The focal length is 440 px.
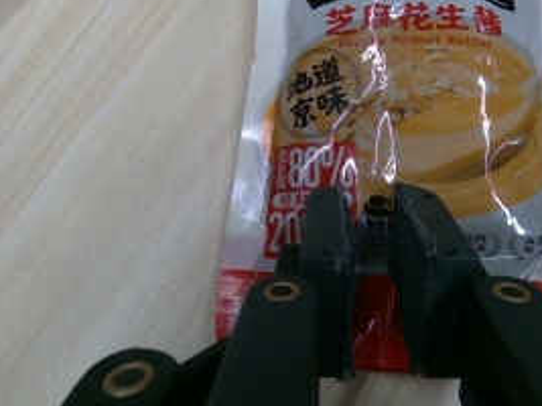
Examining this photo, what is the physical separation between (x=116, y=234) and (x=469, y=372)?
3.75 inches

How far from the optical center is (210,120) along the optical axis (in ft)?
0.433

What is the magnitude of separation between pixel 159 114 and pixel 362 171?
68mm

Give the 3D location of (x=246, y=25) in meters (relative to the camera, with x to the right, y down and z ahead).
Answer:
(-0.007, -0.056, 0.141)

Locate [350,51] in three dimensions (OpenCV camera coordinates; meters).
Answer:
(0.020, -0.039, 0.111)

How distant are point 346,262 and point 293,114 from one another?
57 millimetres

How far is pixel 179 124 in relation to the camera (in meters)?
0.133

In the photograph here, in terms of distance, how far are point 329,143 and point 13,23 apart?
116mm

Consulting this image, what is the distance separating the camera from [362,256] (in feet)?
0.304

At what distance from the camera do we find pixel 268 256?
0.102 m

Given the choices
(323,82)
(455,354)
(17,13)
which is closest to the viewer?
(455,354)

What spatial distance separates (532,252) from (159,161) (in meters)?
0.099

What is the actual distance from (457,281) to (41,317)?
0.343 feet

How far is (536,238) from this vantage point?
0.287 ft

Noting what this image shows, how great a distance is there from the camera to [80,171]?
132mm

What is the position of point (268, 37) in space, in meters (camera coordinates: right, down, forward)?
(0.000, -0.050, 0.133)

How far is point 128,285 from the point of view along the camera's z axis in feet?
0.395

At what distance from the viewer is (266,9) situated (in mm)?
134

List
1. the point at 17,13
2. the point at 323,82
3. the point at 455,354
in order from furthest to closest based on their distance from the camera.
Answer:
the point at 17,13
the point at 323,82
the point at 455,354

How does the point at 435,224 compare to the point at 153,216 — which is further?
the point at 153,216

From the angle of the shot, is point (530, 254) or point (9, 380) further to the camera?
point (9, 380)

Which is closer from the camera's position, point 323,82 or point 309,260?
point 309,260

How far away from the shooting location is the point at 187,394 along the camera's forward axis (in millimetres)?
64
